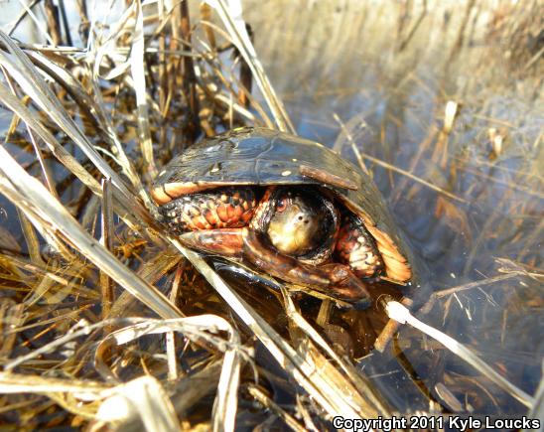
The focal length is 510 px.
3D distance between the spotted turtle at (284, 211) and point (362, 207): 0.9 in
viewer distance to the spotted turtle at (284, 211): 5.7 in
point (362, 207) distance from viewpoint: 5.7 in
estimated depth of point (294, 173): 5.4 in
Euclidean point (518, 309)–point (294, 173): 3.3 in
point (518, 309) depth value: 6.2 in
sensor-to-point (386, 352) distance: 5.6 in
